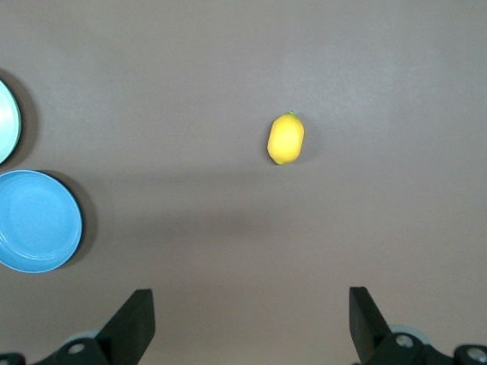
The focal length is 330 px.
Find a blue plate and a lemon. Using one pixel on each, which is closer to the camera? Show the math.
Blue plate: at (38, 210), depth ≈ 63.2 cm
Lemon: at (288, 130), depth ≈ 55.1 cm
Comparison: 55.1 < 63.2
Closer: lemon
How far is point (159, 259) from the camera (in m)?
0.65
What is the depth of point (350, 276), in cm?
64.2
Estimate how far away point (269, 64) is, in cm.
59.2
